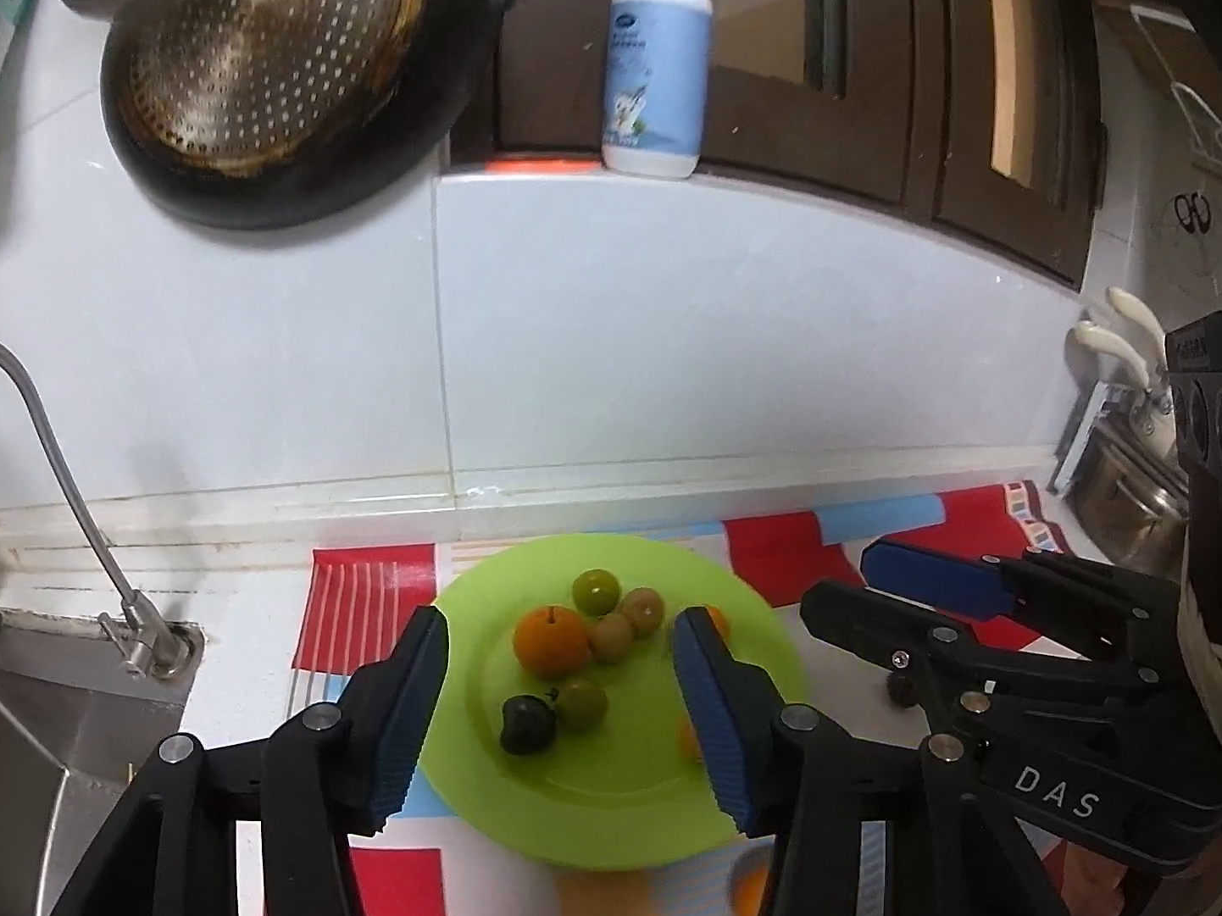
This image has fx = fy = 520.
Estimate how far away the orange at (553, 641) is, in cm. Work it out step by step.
Physical size ≈ 3.9 cm
Edges: (515, 651), (586, 633)
Apparent size = √((586 - 515)² + (651 - 633)²) = 73 px
Depth = focal length · physical size / apparent size = 520 · 3.9 / 73 = 27.8 cm
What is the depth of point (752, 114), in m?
0.285
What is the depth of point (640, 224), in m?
0.264
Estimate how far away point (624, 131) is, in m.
0.246
